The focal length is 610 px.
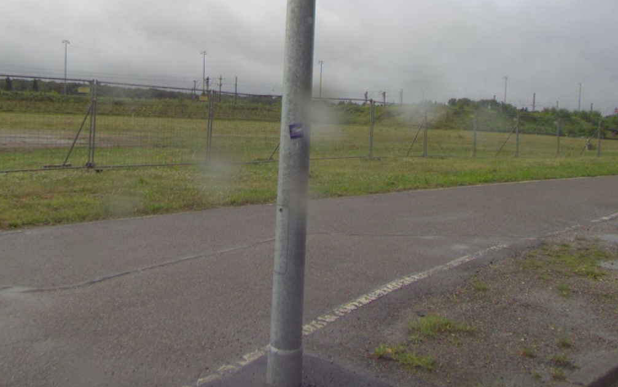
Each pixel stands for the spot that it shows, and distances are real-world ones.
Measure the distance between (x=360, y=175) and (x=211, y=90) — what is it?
444 centimetres

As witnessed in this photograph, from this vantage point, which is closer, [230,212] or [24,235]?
[24,235]

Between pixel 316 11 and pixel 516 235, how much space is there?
20.4 feet

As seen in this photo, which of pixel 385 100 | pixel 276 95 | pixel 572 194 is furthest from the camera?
pixel 385 100

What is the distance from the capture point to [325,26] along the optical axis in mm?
3174

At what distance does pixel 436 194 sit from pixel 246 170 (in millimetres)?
4347

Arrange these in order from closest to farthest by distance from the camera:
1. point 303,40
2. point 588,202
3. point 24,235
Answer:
1. point 303,40
2. point 24,235
3. point 588,202

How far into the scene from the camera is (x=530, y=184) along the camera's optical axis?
14959 millimetres

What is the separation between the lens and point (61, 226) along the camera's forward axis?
264 inches

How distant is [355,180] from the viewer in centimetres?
1276

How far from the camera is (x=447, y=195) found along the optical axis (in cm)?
1199

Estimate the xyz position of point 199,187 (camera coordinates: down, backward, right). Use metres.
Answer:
(-0.09, -10.22, -1.85)

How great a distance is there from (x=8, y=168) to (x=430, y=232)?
9.21 metres

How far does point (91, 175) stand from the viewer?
38.0ft

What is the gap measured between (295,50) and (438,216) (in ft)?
21.9

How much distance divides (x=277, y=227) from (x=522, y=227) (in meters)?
3.79

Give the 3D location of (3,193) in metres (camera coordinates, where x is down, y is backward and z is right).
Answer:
(0.02, -8.67, -4.56)

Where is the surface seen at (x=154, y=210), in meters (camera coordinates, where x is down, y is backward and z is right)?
(0.22, -7.94, -2.05)

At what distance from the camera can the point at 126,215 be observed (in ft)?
24.6

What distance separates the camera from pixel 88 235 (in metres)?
6.31

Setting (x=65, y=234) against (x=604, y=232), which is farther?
(x=604, y=232)

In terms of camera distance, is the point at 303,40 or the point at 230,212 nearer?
the point at 303,40

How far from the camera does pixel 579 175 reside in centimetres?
1872
